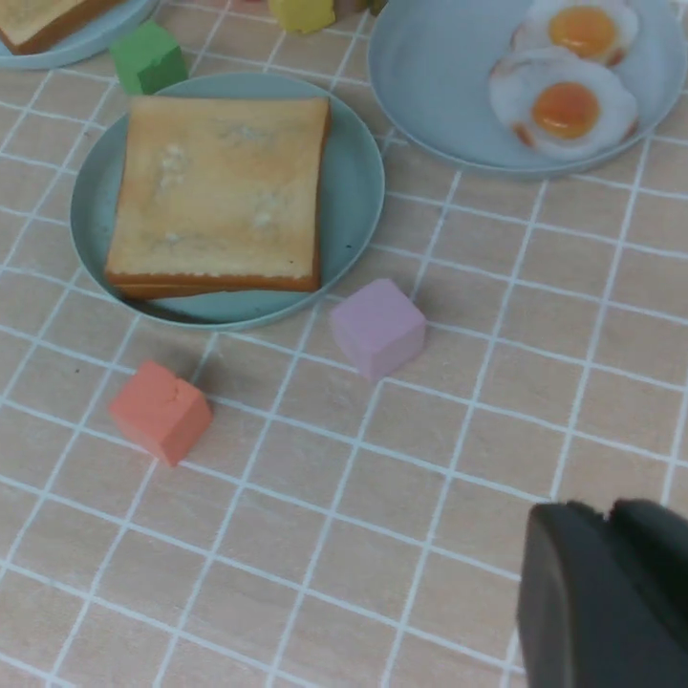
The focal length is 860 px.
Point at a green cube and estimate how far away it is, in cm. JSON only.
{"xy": [149, 59], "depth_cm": 55.7}
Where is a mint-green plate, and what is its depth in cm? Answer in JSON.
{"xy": [354, 192], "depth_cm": 51.8}
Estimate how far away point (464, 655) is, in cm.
39.2
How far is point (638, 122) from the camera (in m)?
0.514
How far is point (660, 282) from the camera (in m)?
0.468
